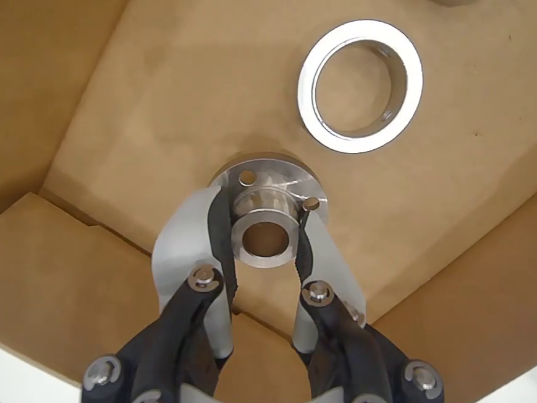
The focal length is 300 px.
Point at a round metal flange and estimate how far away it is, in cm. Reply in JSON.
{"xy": [269, 189], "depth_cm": 12.0}
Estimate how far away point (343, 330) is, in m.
0.079
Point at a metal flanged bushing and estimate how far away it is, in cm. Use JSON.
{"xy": [387, 41], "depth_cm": 10.8}
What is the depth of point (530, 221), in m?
0.138
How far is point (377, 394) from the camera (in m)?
0.063
